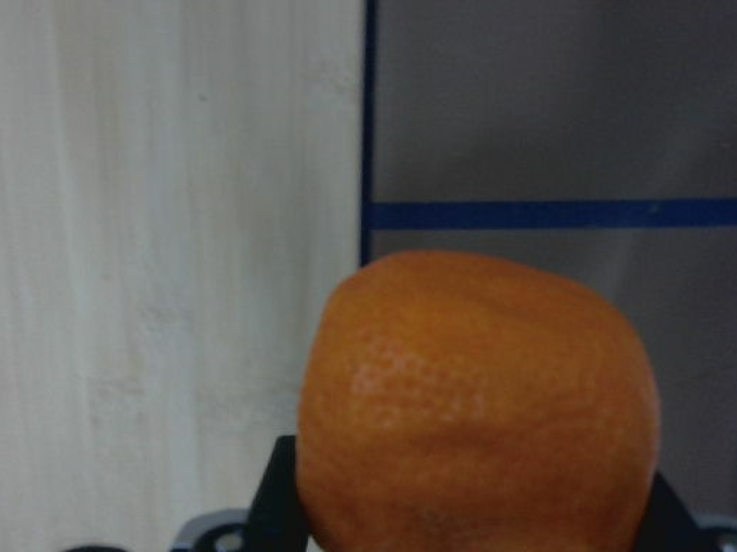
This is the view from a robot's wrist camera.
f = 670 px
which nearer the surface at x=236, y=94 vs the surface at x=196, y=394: the surface at x=236, y=94
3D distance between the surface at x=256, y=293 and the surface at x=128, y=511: 10.2 centimetres
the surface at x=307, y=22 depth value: 20.3 centimetres
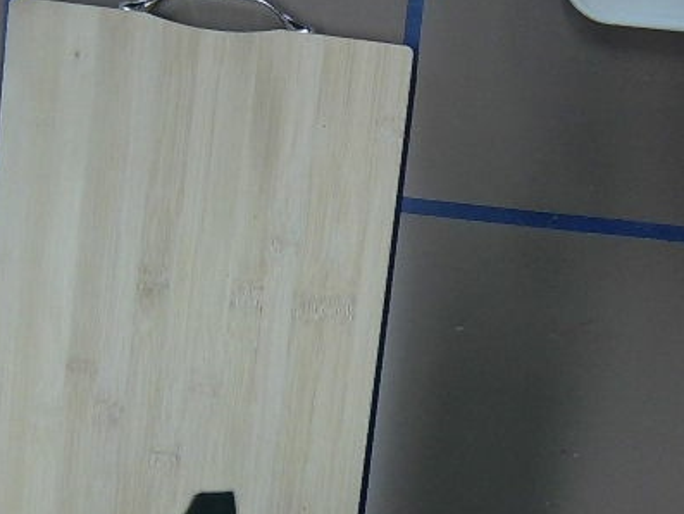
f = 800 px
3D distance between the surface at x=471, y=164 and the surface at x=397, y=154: 4.7 centimetres
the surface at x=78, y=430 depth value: 51.5 centimetres
